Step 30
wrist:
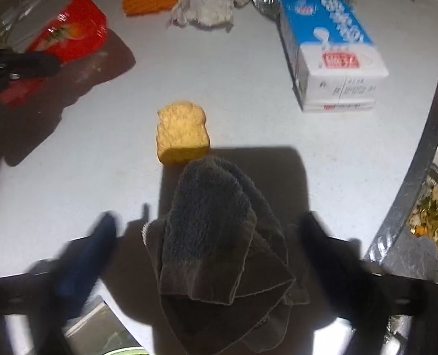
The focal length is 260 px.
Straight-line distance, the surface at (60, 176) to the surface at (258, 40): 21.9 cm.
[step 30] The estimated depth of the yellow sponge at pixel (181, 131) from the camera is 17.7 cm.
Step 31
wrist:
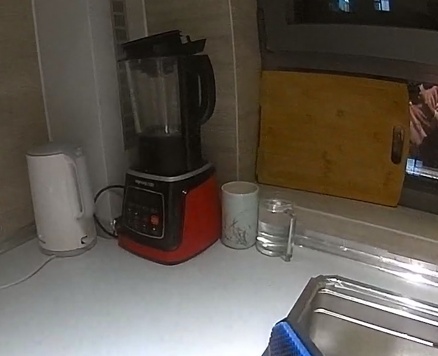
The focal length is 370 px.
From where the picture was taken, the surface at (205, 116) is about 75.3 cm away.
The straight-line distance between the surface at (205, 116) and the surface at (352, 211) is 41.1 cm.
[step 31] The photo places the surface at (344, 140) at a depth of 90.1 cm.
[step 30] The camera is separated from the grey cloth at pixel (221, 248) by 9.3 cm.
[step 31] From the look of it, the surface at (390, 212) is 84.4 cm from the camera.
